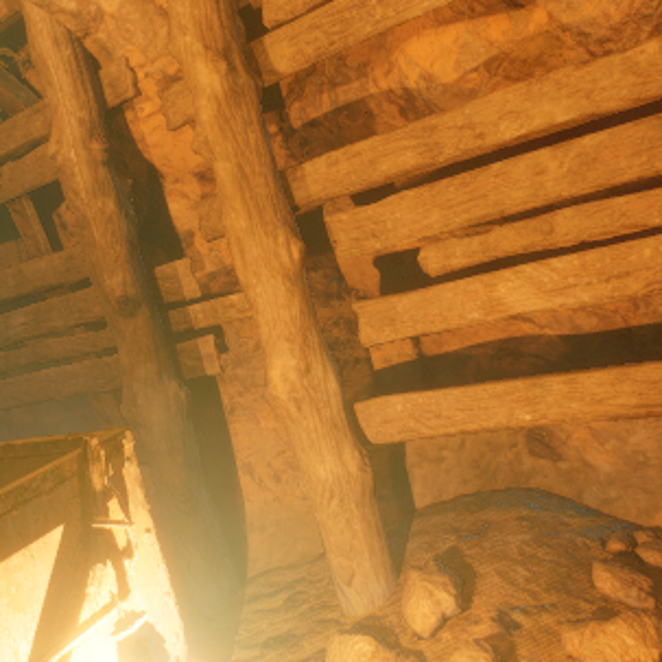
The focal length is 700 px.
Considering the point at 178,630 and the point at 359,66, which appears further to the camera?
the point at 359,66

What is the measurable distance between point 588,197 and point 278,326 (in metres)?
1.68

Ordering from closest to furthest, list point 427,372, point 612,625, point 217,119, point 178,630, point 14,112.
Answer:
point 178,630 → point 612,625 → point 217,119 → point 427,372 → point 14,112

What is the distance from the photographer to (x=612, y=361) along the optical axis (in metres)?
3.89

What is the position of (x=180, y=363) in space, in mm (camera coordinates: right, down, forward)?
(-978, 190, 4415)

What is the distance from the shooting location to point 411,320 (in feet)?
12.0

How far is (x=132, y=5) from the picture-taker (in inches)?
154

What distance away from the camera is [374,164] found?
138 inches

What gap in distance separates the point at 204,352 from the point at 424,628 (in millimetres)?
1940

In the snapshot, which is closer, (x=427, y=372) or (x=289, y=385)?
(x=289, y=385)

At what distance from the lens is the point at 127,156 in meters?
4.46

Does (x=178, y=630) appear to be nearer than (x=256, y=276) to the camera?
Yes

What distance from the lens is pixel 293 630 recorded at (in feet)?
13.0

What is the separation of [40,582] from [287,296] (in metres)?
2.05

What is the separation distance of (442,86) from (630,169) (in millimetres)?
1003

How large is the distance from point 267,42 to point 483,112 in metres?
1.23

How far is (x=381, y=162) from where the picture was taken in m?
3.50

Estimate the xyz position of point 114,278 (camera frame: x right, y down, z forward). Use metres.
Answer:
(-1.32, -0.33, 4.11)

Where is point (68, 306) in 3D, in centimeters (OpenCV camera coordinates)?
(-186, -18, 477)

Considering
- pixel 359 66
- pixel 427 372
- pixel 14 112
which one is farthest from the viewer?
pixel 14 112

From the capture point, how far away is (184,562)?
443 cm

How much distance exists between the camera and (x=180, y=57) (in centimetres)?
358

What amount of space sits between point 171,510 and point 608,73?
3.36 meters
